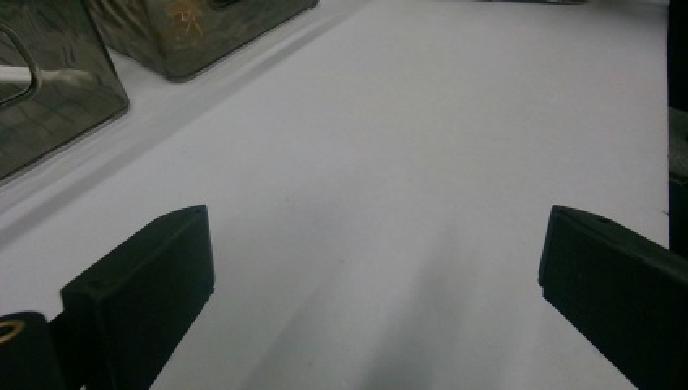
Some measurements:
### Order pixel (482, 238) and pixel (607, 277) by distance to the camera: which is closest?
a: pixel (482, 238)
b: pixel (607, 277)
b

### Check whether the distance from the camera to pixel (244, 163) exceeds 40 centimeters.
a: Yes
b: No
b

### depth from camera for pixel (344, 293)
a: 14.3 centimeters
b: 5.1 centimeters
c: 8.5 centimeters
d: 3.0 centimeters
a

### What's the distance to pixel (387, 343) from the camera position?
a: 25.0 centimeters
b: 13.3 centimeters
b

